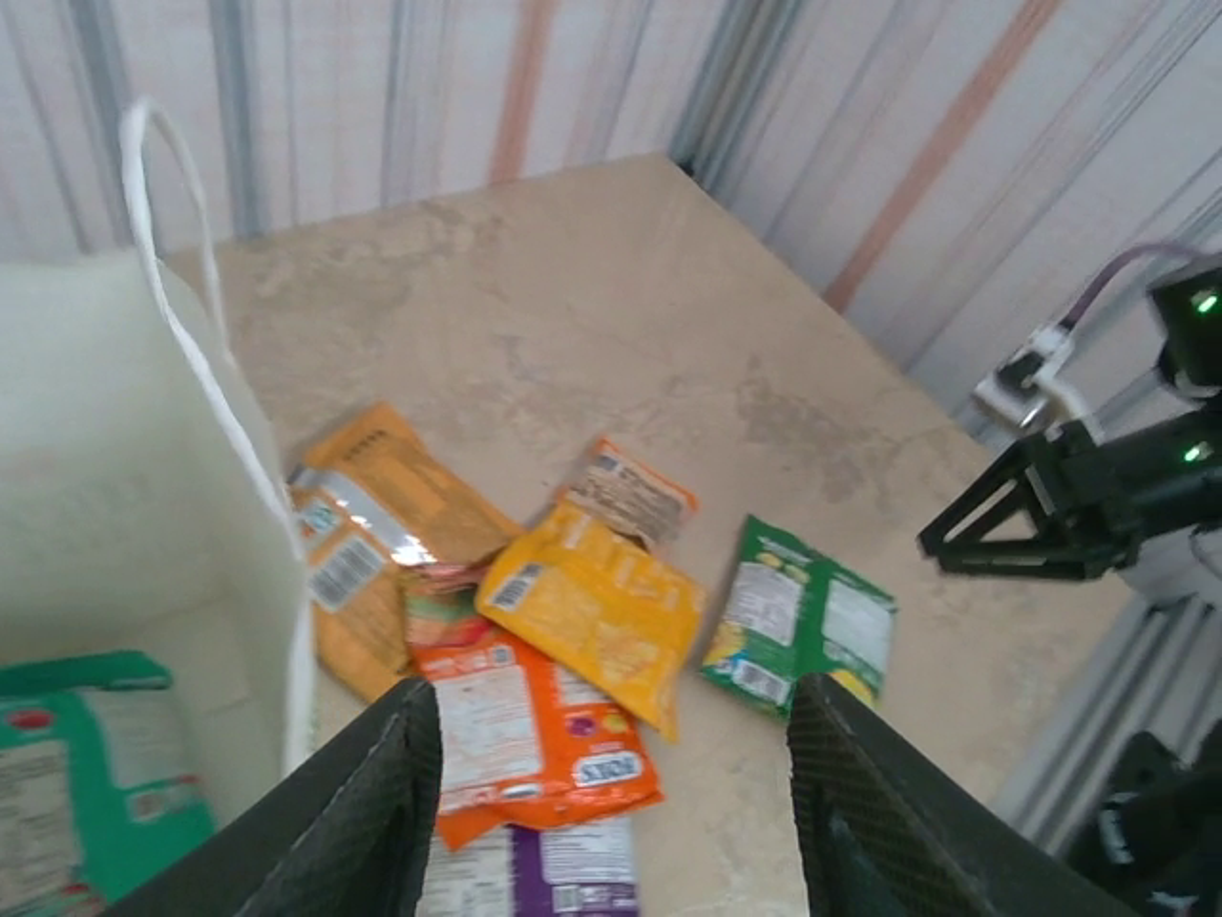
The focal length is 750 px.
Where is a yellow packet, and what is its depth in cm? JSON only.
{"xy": [613, 612], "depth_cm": 48.1}
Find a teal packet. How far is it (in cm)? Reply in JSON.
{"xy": [799, 616], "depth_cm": 53.4}
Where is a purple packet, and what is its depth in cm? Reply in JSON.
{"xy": [569, 870], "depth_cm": 38.7}
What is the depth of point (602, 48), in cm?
73.4
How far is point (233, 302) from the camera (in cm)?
58.5
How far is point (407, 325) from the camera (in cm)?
62.5
